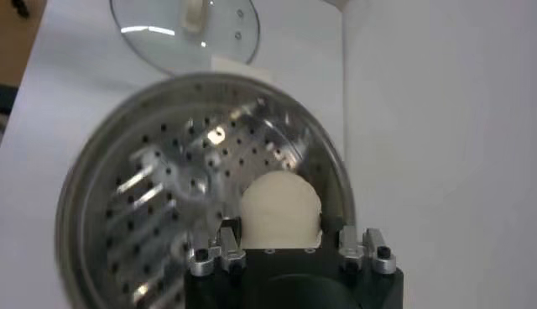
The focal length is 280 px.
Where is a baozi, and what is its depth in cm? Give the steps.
Location: (281, 208)
Endpoints: (242, 209), (320, 209)
Size in pixels = 320 - 242 = 78 px
Real size ≈ 6.8 cm
Distance from the camera = focal length · real size / size in pixels = 280 · 6.8 / 78 = 24.4 cm
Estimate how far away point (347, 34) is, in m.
0.71
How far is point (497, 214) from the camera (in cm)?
35.9
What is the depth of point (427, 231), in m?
0.44
